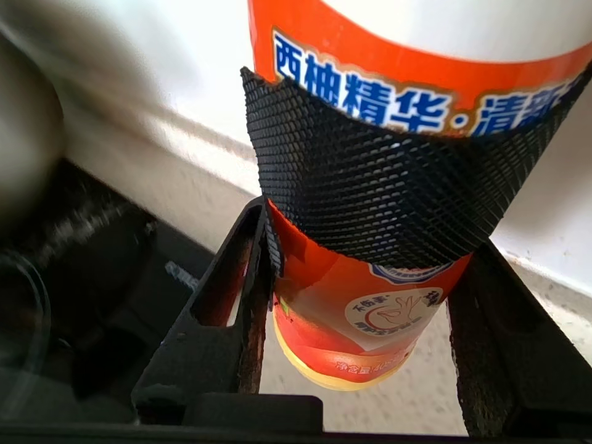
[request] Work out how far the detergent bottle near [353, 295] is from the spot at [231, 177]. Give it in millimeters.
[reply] 241
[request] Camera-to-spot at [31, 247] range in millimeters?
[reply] 320
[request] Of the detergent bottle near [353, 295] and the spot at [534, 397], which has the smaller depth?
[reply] spot at [534, 397]
